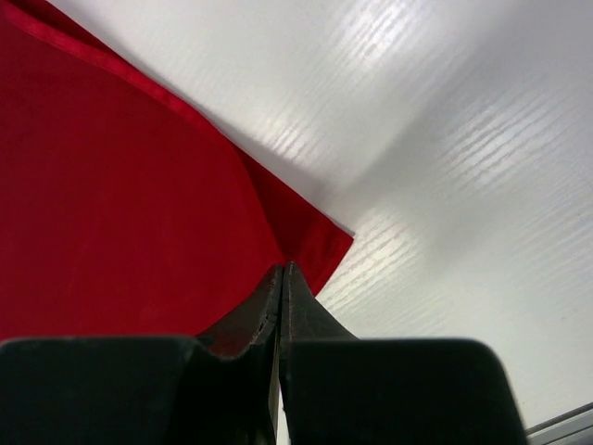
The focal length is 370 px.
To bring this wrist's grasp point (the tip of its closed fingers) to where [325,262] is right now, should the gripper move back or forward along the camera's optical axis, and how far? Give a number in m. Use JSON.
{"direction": "forward", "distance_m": 0.054}

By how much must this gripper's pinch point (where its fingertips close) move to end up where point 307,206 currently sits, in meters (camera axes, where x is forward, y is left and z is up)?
(0.045, -0.010, 0.029)

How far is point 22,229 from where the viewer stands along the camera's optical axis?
0.246 m

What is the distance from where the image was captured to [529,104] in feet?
0.506

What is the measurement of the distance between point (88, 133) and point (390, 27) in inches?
6.65

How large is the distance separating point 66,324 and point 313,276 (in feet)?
0.651

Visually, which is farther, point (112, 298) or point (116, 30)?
point (112, 298)

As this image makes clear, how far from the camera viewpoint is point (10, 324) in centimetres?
28.5

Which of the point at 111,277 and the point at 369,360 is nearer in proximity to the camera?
the point at 369,360

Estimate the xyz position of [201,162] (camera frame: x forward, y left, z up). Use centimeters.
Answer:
(19.8, 5.2, 3.4)

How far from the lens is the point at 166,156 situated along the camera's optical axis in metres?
0.201

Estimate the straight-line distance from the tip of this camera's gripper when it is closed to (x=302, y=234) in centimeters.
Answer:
5.3

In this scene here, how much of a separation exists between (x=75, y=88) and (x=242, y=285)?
0.143m

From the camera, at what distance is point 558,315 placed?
0.186m

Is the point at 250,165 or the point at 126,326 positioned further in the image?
the point at 126,326

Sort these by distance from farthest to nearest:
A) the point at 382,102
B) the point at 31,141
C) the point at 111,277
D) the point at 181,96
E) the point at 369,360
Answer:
1. the point at 111,277
2. the point at 31,141
3. the point at 181,96
4. the point at 382,102
5. the point at 369,360

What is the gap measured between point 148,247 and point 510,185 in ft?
0.668

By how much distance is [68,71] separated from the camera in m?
0.193

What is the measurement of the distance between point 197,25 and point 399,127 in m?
0.108

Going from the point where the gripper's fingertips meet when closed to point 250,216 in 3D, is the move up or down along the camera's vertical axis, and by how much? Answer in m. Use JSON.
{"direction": "up", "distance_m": 0.024}

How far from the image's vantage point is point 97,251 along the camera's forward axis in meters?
0.239

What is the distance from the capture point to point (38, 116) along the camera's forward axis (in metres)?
0.206

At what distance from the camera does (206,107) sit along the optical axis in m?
0.188

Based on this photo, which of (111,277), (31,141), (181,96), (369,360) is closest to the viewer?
(369,360)

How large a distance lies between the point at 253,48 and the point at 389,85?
0.066 m

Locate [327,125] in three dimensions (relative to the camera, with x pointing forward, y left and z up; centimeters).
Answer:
(17.7, -1.4, 4.8)

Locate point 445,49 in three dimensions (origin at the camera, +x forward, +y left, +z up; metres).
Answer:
(0.154, -0.062, 0.074)
